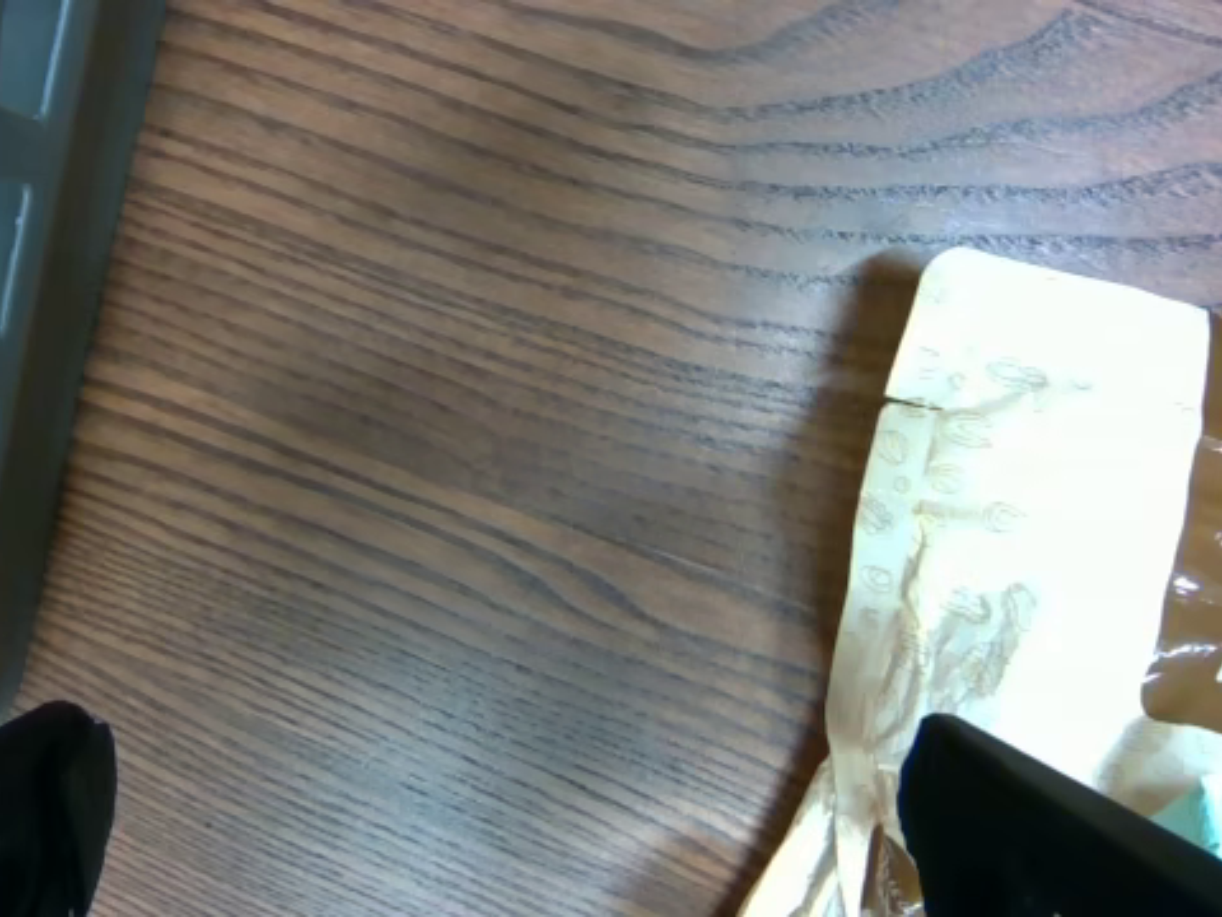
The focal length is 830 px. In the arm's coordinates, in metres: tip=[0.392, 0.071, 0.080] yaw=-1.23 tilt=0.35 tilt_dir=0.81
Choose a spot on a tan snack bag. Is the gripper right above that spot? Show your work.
Tan snack bag: at (1078, 607)
Spot straight below the gripper: (555, 561)
Gap right in the image ≈ 0.082 m
Gap up in the image ≈ 0.008 m, ignoring height (the point only appears below the landing spot because of the viewpoint)
Image right, in the arm's axes = (cos(yaw), sin(yaw)) = (cos(-1.23), sin(-1.23)) = (0.334, -0.942)
Image up, in the arm's axes = (-sin(yaw), cos(yaw)) = (0.942, 0.334)
Move = gap right × image right + gap up × image up = 0.082 × (0.334, -0.942) + 0.008 × (0.942, 0.334) = (0.035, -0.075) m
Goal = tip + move = (0.392, 0.071) + (0.035, -0.075) = (0.427, -0.004) m
Distance to move = √(0.035² + (-0.075)²) = 0.083 m
Lined up (within 0.02 m)? 0.083 ≥ 0.02, so no
